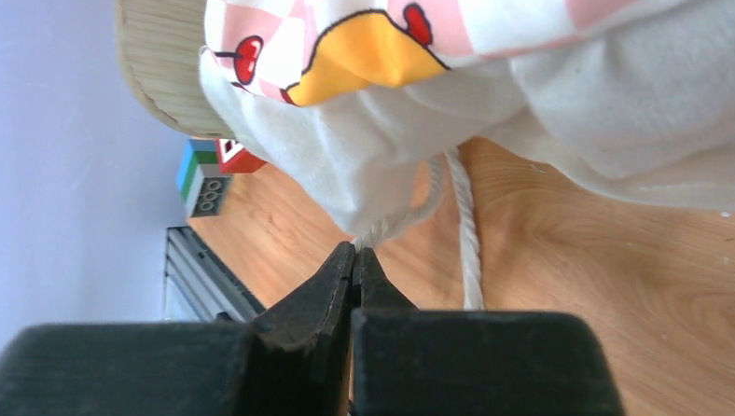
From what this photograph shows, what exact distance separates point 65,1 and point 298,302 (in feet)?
1.72

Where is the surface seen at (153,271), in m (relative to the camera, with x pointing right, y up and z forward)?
(-0.323, -0.096, 0.606)

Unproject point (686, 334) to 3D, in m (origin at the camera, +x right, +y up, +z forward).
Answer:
(0.117, -0.046, 0.144)

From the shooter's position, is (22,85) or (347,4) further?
(22,85)

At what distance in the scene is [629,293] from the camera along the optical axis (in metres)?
0.16

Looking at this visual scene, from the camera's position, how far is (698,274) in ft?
0.46

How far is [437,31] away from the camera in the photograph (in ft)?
0.21

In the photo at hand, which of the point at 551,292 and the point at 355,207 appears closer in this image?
the point at 355,207

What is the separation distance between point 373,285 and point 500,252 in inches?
4.61

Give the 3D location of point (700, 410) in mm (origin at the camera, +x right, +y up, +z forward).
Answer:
(120, -73, 143)

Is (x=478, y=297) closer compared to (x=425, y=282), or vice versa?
(x=478, y=297)

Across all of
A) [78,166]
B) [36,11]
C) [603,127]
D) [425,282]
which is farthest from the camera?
[78,166]

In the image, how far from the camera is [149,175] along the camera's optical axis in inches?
21.72

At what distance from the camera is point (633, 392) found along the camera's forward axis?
0.518ft

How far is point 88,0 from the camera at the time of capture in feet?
1.45

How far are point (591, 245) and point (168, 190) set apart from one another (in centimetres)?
55.9

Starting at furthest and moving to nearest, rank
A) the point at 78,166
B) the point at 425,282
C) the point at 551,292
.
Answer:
the point at 78,166 > the point at 425,282 > the point at 551,292

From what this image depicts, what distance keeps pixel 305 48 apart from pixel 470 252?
0.500 feet

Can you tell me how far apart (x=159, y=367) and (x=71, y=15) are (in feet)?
1.83

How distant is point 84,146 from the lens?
49.0 centimetres

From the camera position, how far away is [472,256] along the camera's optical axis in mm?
206

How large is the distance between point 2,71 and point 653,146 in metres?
0.57

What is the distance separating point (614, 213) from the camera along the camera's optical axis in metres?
0.16
